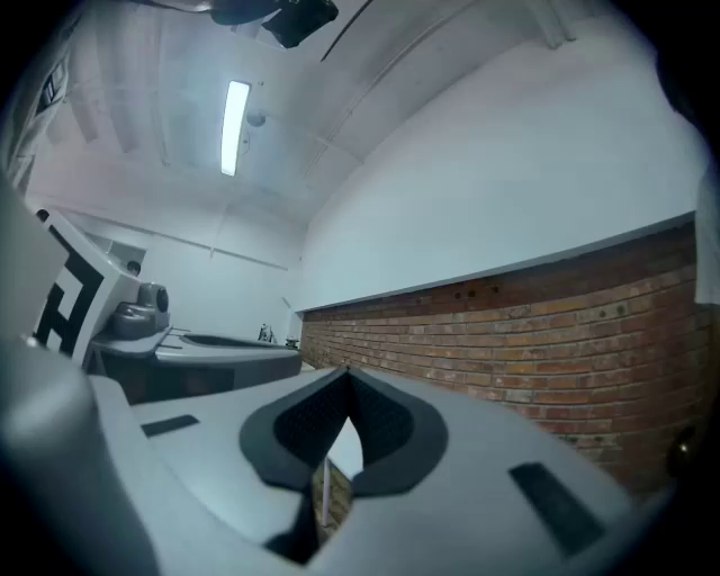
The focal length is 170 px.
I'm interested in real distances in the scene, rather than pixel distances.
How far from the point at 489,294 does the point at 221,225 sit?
324.8 cm

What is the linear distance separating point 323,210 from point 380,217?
61.34 inches

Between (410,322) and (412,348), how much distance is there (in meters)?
0.16

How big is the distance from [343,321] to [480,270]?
1.27 m

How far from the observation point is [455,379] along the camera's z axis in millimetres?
701

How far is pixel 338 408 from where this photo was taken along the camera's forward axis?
0.10m

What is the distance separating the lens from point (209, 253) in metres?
2.06

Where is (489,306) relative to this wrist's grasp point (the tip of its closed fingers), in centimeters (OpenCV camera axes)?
(64.1, 3.4, 55.2)

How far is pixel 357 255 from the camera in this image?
4.623 feet

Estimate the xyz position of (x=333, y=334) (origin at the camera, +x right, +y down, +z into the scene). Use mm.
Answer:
(-196, 491, 1730)

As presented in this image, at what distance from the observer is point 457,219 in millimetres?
717

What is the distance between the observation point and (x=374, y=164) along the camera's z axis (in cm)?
151.6

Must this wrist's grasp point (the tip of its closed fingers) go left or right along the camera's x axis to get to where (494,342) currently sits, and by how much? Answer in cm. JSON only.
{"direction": "right", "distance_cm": 63.4}

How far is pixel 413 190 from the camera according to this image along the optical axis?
996 mm

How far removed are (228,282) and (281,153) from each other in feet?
6.24

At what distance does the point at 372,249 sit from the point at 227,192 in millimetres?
2794

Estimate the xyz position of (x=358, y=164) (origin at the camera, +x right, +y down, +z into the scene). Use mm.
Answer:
(72, -1496, 1809)

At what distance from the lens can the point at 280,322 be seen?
248.9 centimetres

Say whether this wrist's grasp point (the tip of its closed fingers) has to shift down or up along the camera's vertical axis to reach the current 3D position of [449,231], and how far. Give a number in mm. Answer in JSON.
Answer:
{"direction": "up", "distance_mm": 331}

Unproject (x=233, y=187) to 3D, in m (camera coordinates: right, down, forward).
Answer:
(-1.905, -1.611, 2.169)

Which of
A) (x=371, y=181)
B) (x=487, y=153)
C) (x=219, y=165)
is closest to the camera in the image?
(x=487, y=153)

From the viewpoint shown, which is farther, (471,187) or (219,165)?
(219,165)

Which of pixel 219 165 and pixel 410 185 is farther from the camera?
pixel 219 165

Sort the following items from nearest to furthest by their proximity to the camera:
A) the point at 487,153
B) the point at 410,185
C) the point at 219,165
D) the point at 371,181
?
the point at 487,153
the point at 410,185
the point at 371,181
the point at 219,165

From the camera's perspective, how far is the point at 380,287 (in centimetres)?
109.7

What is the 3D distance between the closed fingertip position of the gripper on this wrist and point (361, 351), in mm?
1298

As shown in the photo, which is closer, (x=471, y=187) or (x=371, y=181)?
(x=471, y=187)
